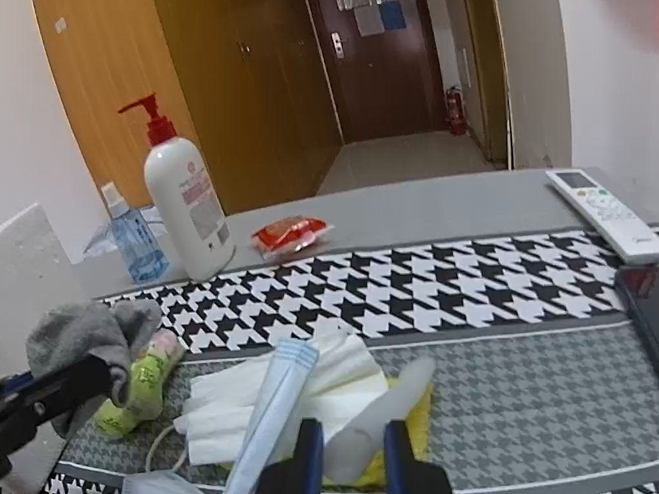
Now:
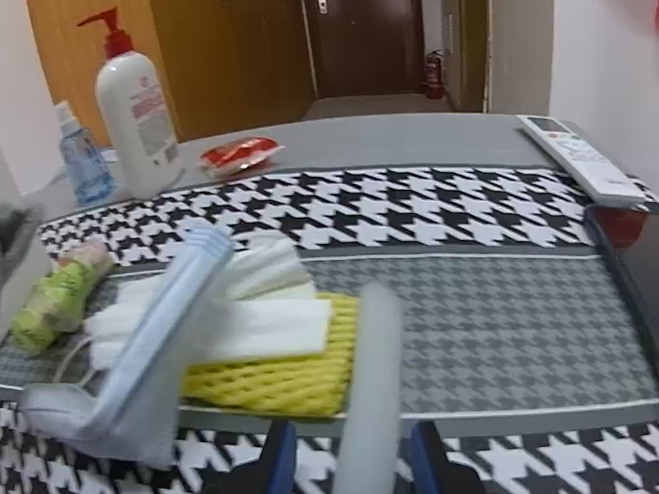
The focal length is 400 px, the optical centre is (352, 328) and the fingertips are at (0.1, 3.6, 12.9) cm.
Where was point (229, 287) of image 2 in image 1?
[309, 385]
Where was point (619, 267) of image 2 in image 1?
[647, 332]
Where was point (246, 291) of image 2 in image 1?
[324, 385]
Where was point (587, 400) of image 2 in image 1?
[620, 463]
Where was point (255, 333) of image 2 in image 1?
[338, 427]
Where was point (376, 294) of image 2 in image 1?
[437, 381]
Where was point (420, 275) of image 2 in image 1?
[473, 359]
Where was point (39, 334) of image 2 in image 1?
[122, 423]
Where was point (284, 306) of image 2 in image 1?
[361, 402]
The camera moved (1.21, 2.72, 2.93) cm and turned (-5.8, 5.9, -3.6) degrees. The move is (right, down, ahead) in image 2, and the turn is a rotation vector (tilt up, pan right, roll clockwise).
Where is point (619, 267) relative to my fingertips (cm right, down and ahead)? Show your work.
In image 1: (647, 332)
Lens distortion: too large to triangulate
Depth ≈ 18.4 cm
Right of the camera ≈ 14.8 cm
Down from the camera ≈ -3.4 cm
Offset = (right, down, depth) - fingertips = (14.8, -3.4, 18.4) - (0.1, 3.6, 12.9) = (14.7, -7.0, 5.5) cm
Between the fingers? no
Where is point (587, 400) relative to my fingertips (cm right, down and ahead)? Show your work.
In image 1: (620, 463)
Lens distortion: too large to triangulate
Depth ≈ 14.5 cm
Right of the camera ≈ 9.9 cm
Down from the camera ≈ 3.0 cm
Offset = (right, down, depth) - fingertips = (9.9, 3.0, 14.5) - (0.1, 3.6, 12.9) = (9.8, -0.6, 1.6) cm
Between the fingers? no
